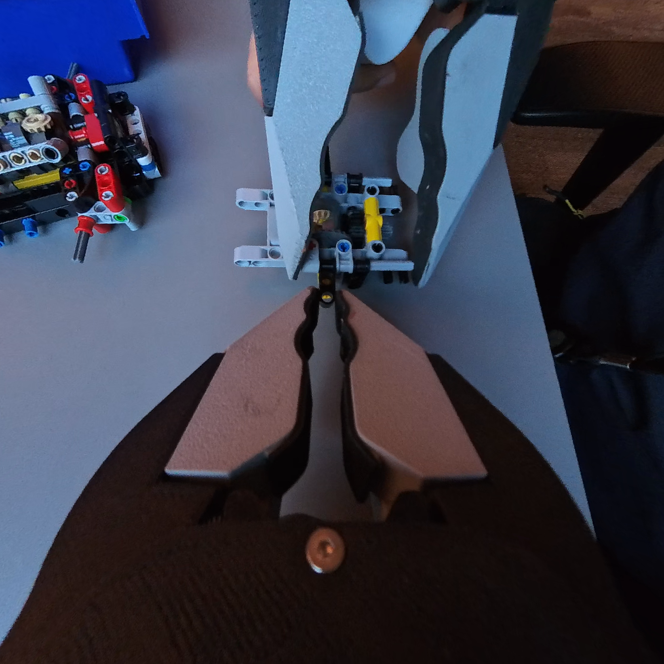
Q: As seen in the photo, which lies farther from the camera: the spot at pixel 547,147 or the spot at pixel 266,201?
A: The spot at pixel 547,147
Q: Depth reading at the spot at pixel 107,345?
A: 6.1 inches
Q: Give the depth of the spot at pixel 96,329 relative to the camera.
A: 6.1 inches
Q: Distance, the spot at pixel 154,334 to the spot at pixel 418,113?
A: 6.4 inches
